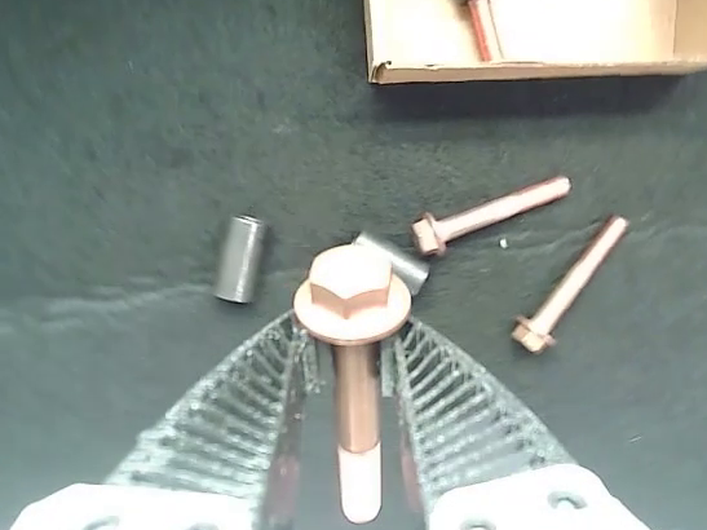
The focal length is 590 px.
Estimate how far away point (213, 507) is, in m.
0.07
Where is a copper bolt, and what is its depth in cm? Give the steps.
Location: (533, 331)
Endpoints: (523, 344), (614, 246)
Size in pixels = √((614 − 523)² + (344 − 246)²) = 134 px
Real size ≈ 6.2 cm
Distance from the camera = focal length × real size ÷ size in pixels = 590 × 6.2 ÷ 134 = 27.3 cm
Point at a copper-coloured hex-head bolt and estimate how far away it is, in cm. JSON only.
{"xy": [352, 304], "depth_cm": 11.3}
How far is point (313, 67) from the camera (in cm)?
23.9
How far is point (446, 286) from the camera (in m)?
0.26
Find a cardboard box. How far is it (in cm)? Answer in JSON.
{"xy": [633, 4], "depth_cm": 24.8}
